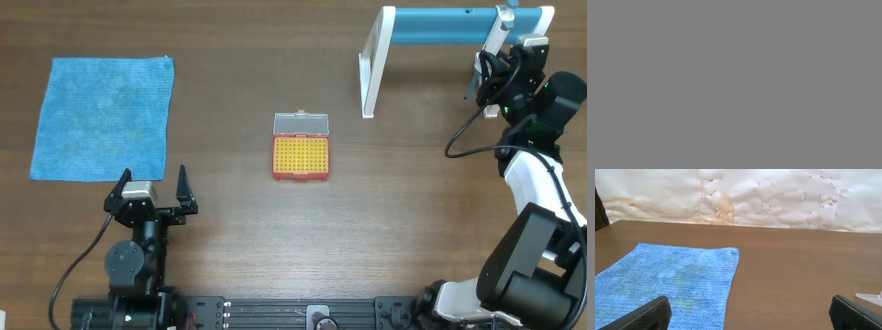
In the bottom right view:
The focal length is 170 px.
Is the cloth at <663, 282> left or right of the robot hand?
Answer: left
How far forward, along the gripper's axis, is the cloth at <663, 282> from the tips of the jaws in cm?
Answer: 19.0 centimeters along the approach axis.
